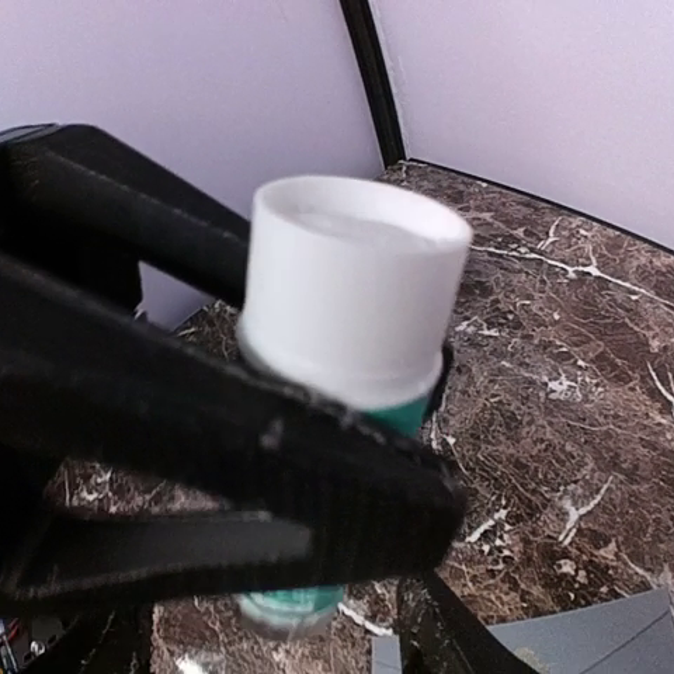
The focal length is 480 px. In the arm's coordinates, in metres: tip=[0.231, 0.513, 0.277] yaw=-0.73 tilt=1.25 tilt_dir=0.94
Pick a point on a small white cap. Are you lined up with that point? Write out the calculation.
Small white cap: at (357, 260)
Going straight down, the gripper lands at: (275, 582)
Error right in the image ≈ 0.030 m
Error up in the image ≈ 0.004 m
Image right, in the arm's axes = (cos(yaw), sin(yaw)) = (cos(-0.73), sin(-0.73)) = (0.745, -0.667)
Image up, in the arm's axes = (-sin(yaw), cos(yaw)) = (0.667, 0.745)
Move = error right · image right + error up · image up = 0.030 · (0.745, -0.667) + 0.004 · (0.667, 0.745) = (0.025, -0.017) m
New position = tip + move = (0.231, 0.513) + (0.025, -0.017) = (0.256, 0.496) m
Length of the move = √(0.025² + (-0.017)²) = 0.030 m
Lined up (within 0.02 m)? 0.030 ≥ 0.02, so no
